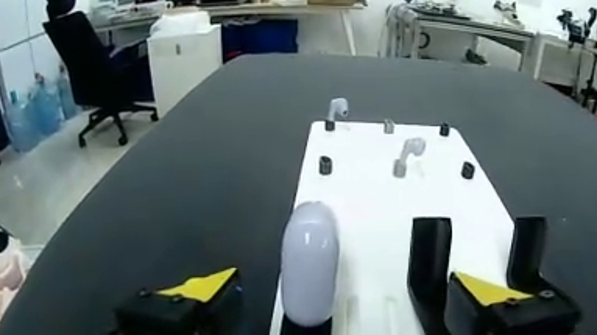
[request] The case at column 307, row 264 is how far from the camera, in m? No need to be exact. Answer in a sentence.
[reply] The camera is separated from the case at column 307, row 264 by 0.12m.
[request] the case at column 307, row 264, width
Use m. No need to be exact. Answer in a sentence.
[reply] To fit around the case at column 307, row 264, the fingers should spread 0.02m.
